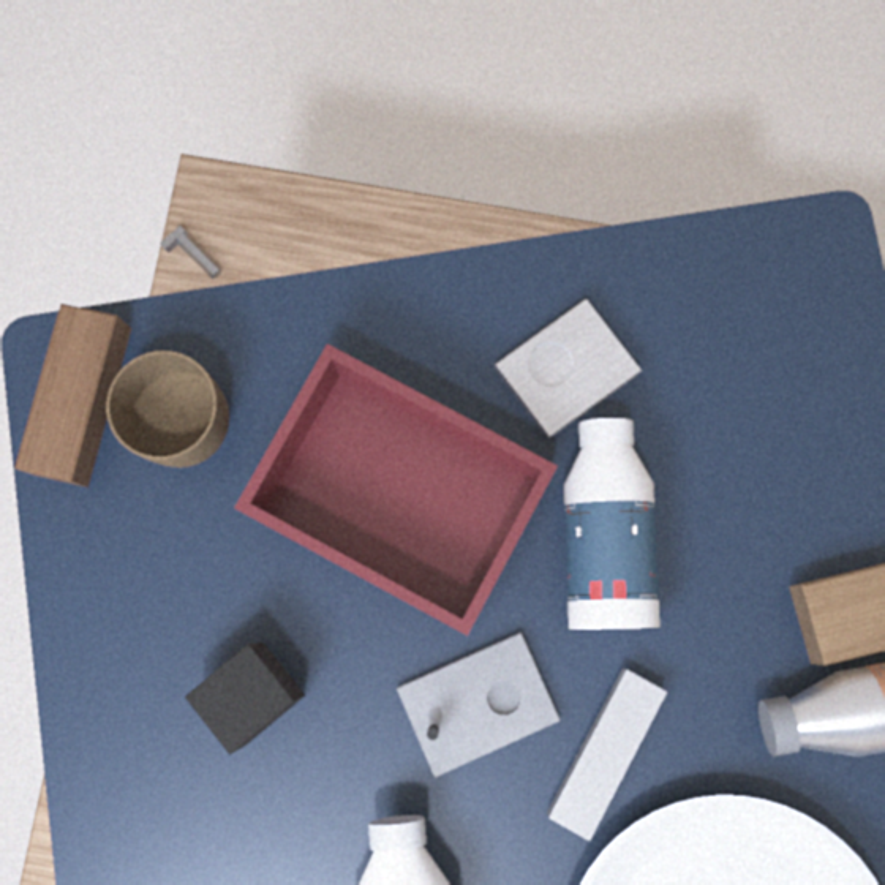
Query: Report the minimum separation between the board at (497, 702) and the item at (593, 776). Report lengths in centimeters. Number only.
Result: 1.8
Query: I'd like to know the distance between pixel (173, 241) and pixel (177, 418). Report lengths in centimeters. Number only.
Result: 10.7
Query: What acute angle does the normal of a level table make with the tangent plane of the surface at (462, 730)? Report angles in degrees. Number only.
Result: 90
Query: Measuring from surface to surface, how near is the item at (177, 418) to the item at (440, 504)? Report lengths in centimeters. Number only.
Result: 3.5
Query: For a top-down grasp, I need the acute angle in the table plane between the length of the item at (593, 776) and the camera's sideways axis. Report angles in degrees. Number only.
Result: 61
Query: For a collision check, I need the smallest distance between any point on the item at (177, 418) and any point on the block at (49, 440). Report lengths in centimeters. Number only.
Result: 1.2
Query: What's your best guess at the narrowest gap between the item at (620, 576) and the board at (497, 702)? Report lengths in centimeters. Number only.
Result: 2.7
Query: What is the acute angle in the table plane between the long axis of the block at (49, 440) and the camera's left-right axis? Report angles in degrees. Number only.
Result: 77
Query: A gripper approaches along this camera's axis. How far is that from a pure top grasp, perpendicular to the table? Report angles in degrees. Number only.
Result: 9
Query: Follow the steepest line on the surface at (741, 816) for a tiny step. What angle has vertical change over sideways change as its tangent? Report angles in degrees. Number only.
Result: 48
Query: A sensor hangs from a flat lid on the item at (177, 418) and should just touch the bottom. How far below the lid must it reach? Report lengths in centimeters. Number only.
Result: 4.4
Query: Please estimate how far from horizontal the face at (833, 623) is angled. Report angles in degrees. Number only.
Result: 0
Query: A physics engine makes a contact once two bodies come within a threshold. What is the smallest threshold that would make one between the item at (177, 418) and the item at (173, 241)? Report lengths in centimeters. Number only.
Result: 5.7
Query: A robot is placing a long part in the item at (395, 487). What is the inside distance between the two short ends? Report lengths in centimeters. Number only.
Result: 13.0
